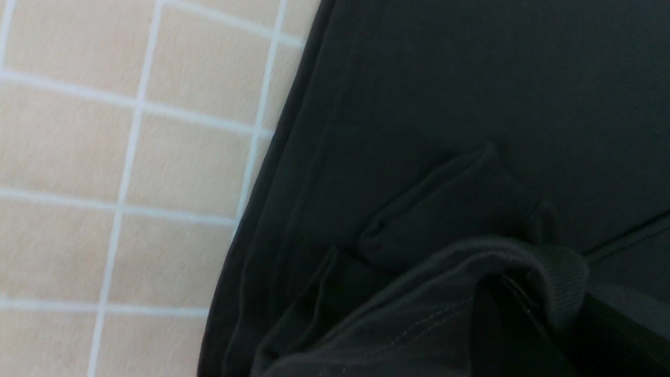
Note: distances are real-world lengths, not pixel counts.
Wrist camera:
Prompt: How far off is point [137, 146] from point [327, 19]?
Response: 9.7 cm

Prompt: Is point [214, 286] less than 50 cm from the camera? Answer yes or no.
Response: yes

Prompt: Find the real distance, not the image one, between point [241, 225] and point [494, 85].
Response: 13.8 cm

